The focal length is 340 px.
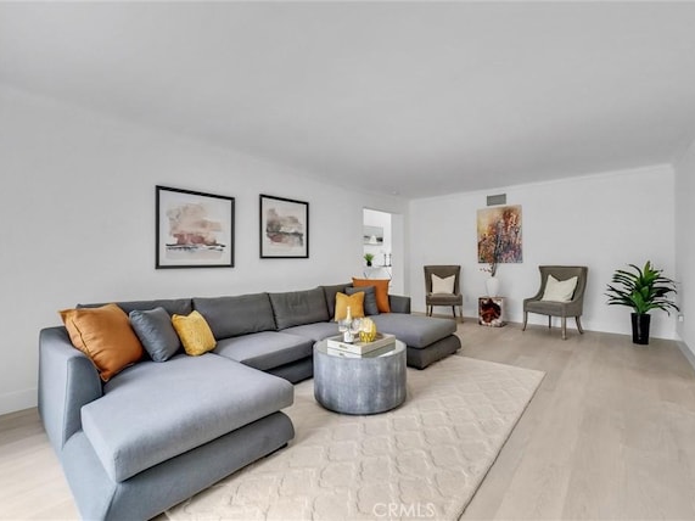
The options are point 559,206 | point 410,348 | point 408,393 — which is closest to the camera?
point 408,393

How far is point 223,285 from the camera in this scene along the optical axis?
395cm

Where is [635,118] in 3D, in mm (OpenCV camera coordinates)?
(2650, -1299, 3021)

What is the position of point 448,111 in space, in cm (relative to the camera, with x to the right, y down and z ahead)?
(88, -129, 289)

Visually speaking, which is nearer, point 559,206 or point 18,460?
point 18,460

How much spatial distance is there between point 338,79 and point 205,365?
7.24ft

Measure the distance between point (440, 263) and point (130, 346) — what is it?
561 cm

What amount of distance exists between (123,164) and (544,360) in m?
4.73

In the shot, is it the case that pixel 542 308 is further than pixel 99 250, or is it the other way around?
pixel 542 308

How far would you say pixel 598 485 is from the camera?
66.5 inches

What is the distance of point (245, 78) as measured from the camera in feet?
7.91

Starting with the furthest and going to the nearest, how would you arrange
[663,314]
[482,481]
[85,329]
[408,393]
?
[663,314]
[408,393]
[85,329]
[482,481]

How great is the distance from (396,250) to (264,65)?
5.32m

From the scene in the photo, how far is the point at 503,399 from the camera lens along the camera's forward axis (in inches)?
106

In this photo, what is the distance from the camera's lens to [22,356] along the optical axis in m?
2.70

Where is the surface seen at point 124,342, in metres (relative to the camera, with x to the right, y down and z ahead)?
(-1.52, 0.56, 2.36)

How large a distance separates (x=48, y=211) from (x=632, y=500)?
425 cm

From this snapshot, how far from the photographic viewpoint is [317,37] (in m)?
1.94

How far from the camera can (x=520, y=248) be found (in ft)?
19.0

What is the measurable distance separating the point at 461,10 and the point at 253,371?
7.89 feet

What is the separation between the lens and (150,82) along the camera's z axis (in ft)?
8.16

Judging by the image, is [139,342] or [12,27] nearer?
[12,27]

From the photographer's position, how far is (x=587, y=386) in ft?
9.67
